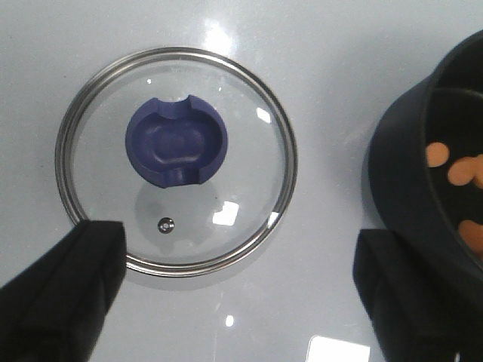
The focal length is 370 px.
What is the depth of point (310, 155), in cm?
29.2
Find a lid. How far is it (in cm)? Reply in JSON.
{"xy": [131, 128], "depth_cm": 22.2}
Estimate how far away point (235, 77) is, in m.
0.299
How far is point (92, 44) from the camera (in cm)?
29.3
